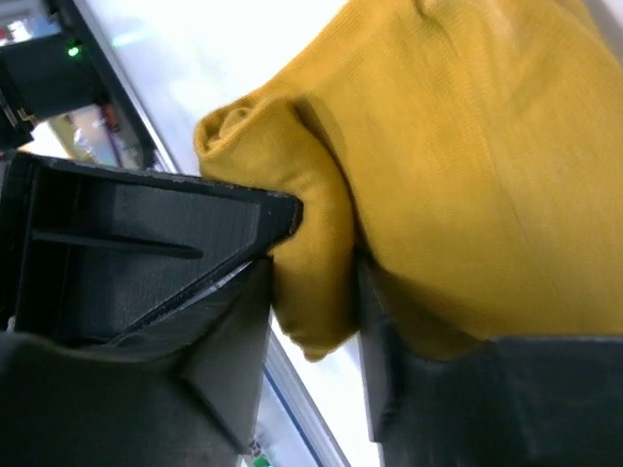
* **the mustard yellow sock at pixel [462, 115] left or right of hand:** Right.
